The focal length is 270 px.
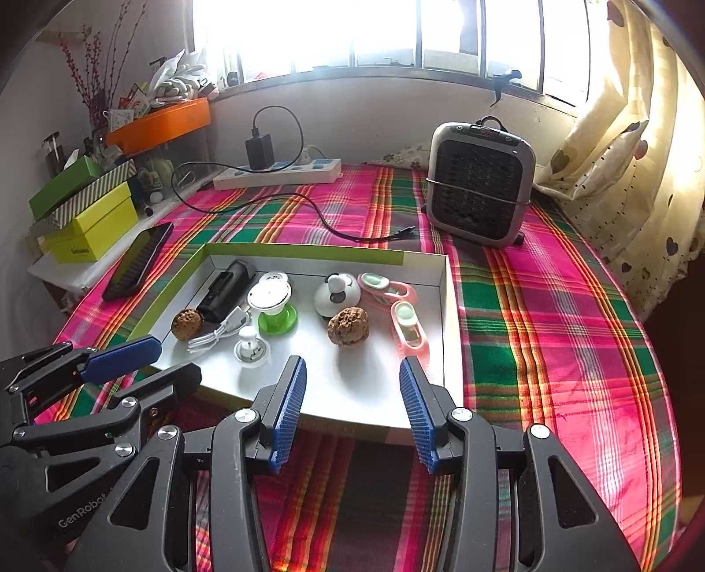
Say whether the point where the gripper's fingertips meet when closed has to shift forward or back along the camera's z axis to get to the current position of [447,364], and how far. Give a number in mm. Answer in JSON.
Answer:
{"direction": "forward", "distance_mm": 39}

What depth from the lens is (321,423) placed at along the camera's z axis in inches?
5.14

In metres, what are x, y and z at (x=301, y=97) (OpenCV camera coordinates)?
(-0.107, -0.437, 0.477)

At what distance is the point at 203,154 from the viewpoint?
555 millimetres

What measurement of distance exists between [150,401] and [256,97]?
0.662 m

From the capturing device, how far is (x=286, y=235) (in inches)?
12.25

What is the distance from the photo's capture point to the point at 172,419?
0.152 metres

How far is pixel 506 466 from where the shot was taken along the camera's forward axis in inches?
2.42

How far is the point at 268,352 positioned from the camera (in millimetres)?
191

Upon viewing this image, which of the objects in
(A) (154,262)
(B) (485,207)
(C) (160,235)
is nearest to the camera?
(B) (485,207)

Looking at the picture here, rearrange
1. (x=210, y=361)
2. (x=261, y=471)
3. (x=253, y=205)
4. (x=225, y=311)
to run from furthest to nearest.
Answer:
(x=253, y=205) > (x=225, y=311) > (x=210, y=361) > (x=261, y=471)

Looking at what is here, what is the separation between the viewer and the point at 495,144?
0.684ft

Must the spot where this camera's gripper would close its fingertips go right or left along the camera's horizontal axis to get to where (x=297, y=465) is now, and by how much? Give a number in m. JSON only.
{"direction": "left", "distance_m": 0.032}

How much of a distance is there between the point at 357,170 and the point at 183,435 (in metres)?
0.521

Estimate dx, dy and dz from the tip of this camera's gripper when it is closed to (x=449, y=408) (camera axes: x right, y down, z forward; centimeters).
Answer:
(3.2, 0.1, -4.8)

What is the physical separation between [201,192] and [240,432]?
56.7 cm

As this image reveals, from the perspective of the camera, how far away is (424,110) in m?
0.447

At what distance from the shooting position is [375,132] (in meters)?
0.497

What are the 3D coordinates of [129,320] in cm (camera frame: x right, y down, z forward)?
(-24.3, 2.7, 22.6)

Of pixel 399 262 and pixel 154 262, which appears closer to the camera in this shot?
pixel 399 262

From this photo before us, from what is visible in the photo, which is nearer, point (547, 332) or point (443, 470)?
point (443, 470)

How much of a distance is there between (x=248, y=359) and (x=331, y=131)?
0.529m

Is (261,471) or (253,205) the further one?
(253,205)

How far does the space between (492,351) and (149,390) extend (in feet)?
0.724

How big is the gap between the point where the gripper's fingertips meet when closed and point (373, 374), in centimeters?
5.5

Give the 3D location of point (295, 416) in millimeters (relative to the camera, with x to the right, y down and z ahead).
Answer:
(-20, 45, 94)

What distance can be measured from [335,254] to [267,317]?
0.079 metres
